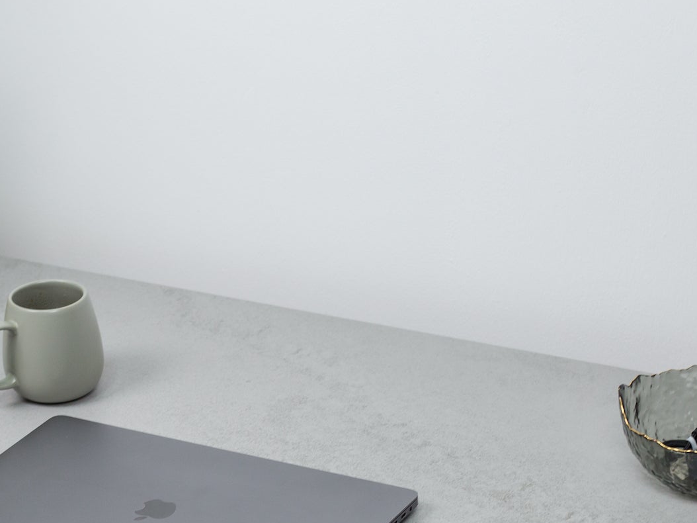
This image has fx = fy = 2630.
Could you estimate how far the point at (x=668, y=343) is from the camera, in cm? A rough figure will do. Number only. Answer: 227
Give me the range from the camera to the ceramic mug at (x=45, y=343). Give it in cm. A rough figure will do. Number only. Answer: 218
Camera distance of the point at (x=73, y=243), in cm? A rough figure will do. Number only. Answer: 251
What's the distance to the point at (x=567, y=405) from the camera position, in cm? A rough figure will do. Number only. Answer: 220
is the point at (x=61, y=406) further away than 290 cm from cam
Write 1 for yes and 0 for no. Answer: 0
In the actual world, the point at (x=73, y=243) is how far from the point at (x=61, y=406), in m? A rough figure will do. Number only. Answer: 0.33
